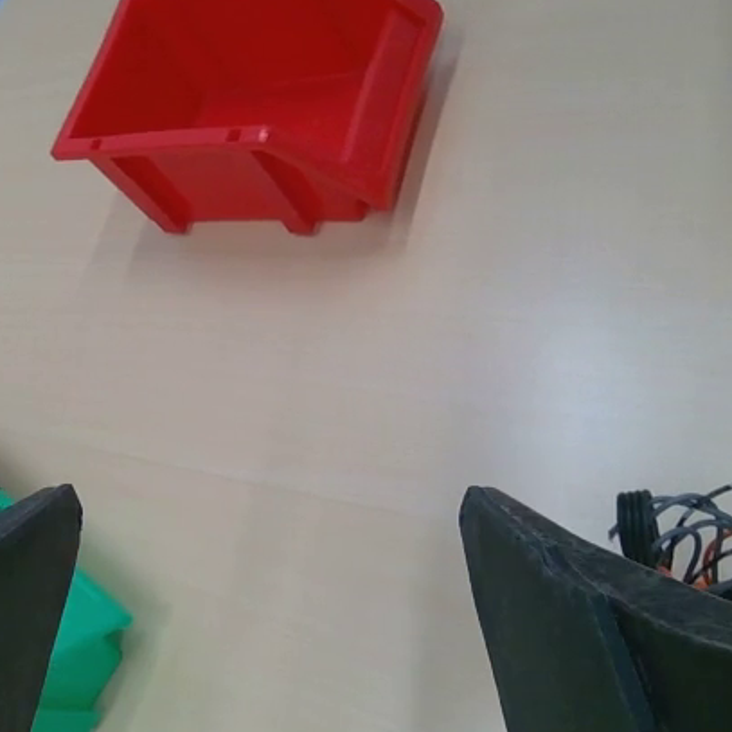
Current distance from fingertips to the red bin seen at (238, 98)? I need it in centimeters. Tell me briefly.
About 36.9 centimetres.
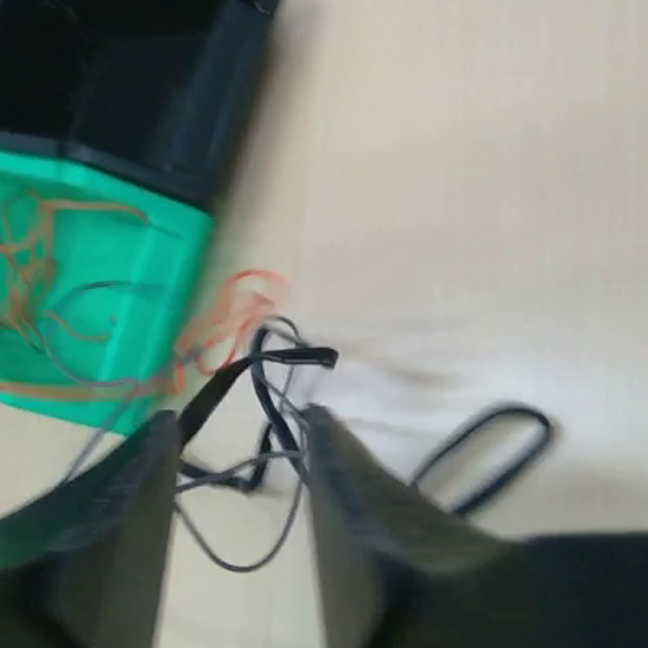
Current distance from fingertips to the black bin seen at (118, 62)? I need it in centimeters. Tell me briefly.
About 35.5 centimetres.
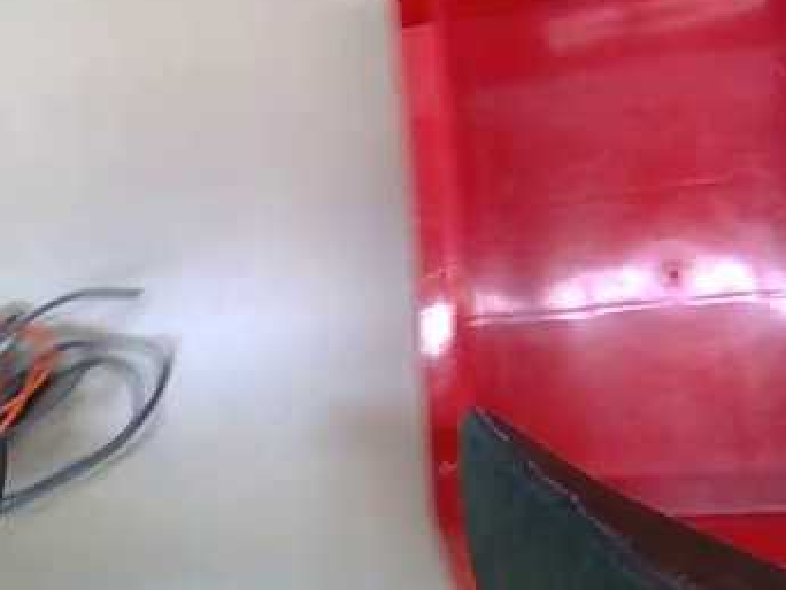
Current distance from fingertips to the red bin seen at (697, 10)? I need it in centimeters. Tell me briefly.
About 17.7 centimetres.
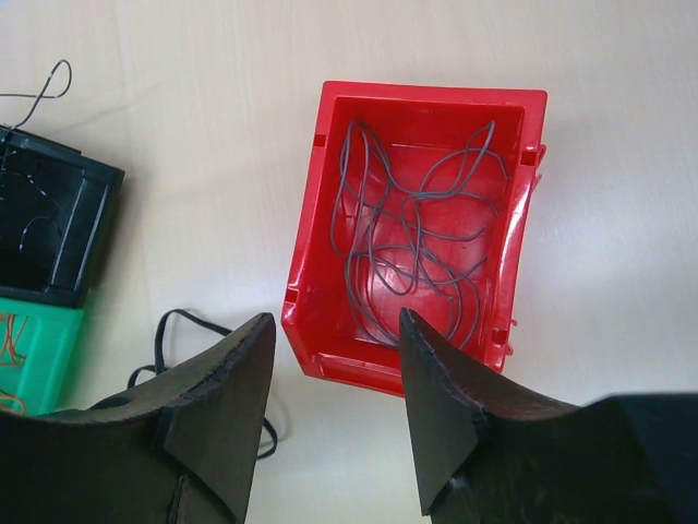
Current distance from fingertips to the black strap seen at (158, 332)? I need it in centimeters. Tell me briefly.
About 26.2 centimetres.
